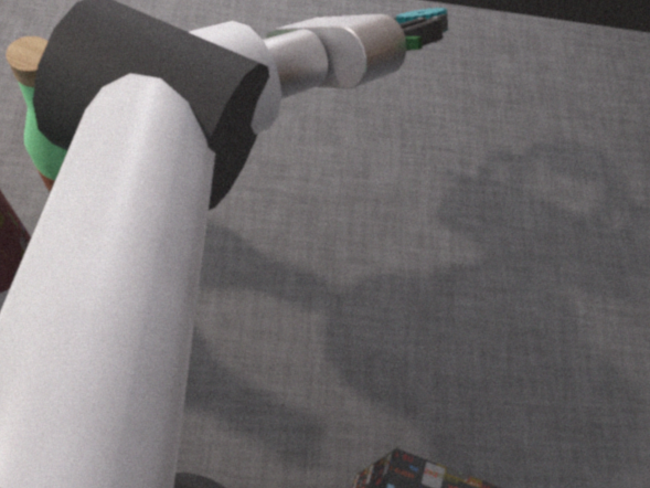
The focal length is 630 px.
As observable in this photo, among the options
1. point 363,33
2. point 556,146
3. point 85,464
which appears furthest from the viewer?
point 556,146

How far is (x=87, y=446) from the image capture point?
19.3 centimetres

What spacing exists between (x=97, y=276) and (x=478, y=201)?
527 millimetres

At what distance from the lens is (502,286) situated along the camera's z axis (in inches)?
25.81

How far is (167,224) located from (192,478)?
0.301 m

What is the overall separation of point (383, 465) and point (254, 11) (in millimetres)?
569

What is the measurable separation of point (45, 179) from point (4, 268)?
0.266ft

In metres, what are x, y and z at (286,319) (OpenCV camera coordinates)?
(-0.037, 0.073, 0.610)

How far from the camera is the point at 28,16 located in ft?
2.401

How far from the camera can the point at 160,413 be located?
0.726 ft

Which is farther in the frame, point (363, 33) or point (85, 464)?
point (363, 33)

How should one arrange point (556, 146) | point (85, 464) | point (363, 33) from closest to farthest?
point (85, 464), point (363, 33), point (556, 146)

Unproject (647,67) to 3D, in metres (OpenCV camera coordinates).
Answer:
(0.415, -0.227, 0.821)

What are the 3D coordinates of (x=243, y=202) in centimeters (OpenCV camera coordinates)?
(-8.5, -4.3, 66.0)

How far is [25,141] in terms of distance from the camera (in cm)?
49.7

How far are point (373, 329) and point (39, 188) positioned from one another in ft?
1.193

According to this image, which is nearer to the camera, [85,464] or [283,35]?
[85,464]

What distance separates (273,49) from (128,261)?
0.240m

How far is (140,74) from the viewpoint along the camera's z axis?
0.355 m

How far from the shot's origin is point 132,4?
0.759m

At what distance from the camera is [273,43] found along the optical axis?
0.445 metres

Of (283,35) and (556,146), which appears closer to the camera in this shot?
(283,35)

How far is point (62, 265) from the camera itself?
0.243 meters
